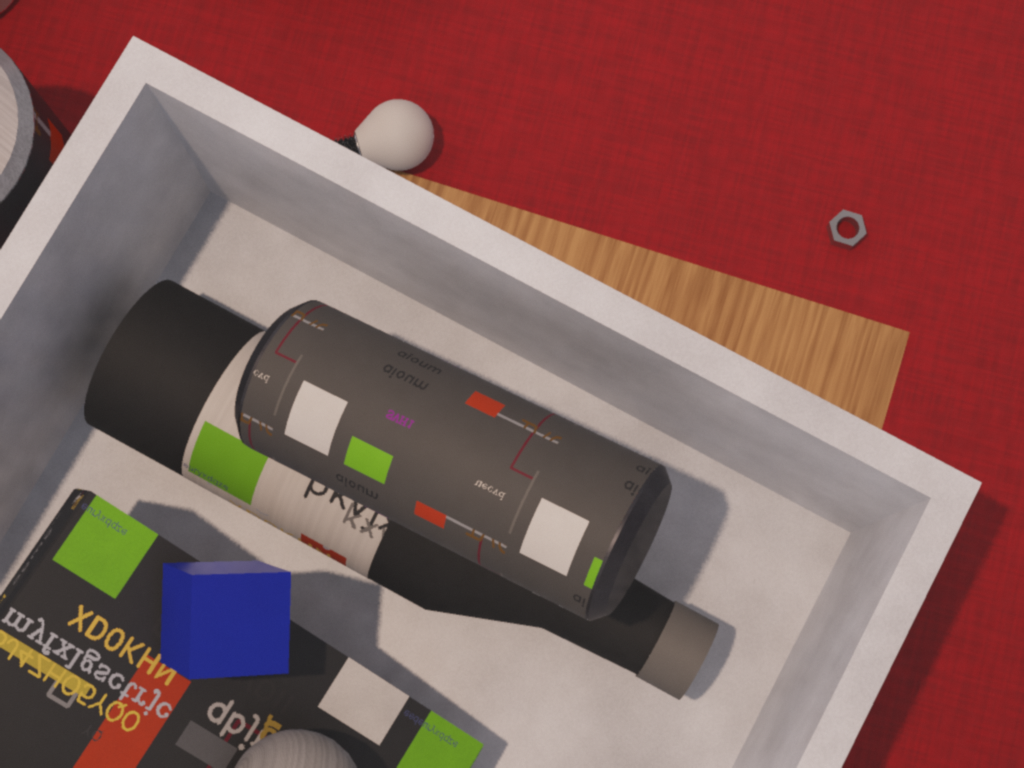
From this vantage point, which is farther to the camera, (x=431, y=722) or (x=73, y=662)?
(x=431, y=722)

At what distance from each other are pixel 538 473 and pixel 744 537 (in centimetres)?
14.9

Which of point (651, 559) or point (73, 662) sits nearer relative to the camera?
point (73, 662)

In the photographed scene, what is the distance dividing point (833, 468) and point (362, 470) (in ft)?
0.497

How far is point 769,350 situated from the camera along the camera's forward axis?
0.626 meters

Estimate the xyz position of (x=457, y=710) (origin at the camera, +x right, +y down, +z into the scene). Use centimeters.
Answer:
(-2.0, 12.0, 59.9)

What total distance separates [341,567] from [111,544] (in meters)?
0.111

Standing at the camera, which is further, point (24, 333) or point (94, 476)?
point (94, 476)

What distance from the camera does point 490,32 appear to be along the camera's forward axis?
0.649 meters

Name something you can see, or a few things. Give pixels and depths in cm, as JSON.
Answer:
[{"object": "block", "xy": [225, 619], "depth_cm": 49.6}, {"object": "can", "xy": [452, 457], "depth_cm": 49.3}]

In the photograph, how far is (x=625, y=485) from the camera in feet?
1.595

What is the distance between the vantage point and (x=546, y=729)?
0.598 m

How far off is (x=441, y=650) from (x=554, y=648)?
0.042 m

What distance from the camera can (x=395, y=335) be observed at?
62.4cm

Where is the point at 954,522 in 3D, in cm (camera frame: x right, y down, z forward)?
(13.4, 4.2, 49.5)

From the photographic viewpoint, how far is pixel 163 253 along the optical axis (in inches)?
24.33

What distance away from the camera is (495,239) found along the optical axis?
510 millimetres

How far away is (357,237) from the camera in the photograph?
573mm
